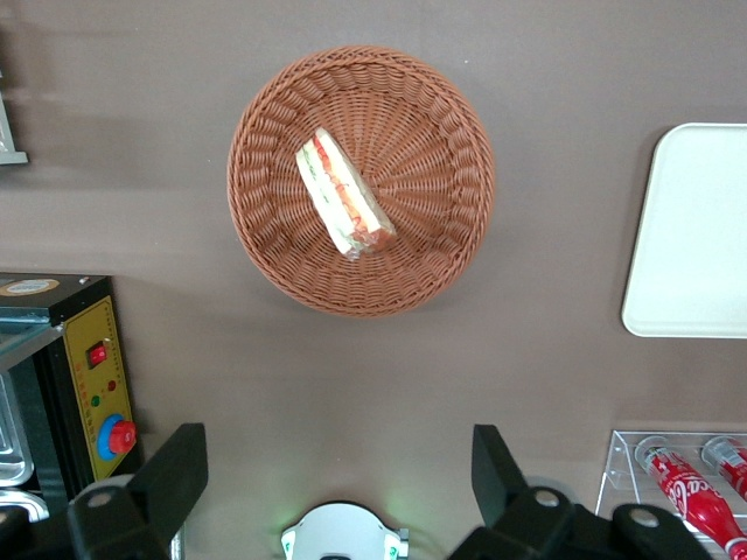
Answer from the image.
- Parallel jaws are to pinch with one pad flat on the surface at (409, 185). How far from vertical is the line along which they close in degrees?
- 2°
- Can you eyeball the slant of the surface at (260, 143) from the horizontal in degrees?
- 60°
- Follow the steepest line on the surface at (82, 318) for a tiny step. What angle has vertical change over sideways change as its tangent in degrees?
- 88°
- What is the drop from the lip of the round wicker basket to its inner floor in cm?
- 5 cm
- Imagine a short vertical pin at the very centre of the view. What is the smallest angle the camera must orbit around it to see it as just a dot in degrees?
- 18°
